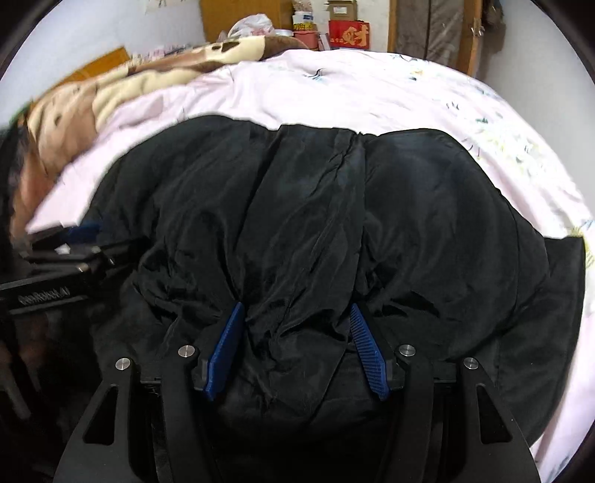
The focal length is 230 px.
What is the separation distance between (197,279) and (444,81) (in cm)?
80.0

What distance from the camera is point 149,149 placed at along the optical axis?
6.07 inches

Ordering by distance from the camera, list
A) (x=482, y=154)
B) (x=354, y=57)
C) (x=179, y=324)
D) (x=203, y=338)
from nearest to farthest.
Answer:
1. (x=203, y=338)
2. (x=179, y=324)
3. (x=482, y=154)
4. (x=354, y=57)

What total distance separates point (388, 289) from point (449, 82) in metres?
0.760

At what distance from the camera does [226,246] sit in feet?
0.402

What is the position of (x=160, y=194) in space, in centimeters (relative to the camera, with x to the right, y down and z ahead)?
(-9.7, -4.0, 14.1)

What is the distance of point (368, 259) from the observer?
121 mm

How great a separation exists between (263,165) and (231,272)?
0.075m

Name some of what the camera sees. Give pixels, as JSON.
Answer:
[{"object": "blanket", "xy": [111, 97]}]

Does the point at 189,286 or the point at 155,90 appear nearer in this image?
the point at 189,286

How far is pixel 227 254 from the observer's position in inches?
4.80

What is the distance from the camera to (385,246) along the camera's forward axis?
0.395 feet

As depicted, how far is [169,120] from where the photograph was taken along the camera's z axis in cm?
37.8

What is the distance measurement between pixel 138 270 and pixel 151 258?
1.3 centimetres

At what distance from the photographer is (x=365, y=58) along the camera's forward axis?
1.914ft

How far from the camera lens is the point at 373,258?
0.392 ft

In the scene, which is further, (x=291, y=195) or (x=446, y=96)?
(x=446, y=96)

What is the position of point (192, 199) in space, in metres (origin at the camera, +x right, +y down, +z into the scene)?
(-0.066, -0.032, 0.132)
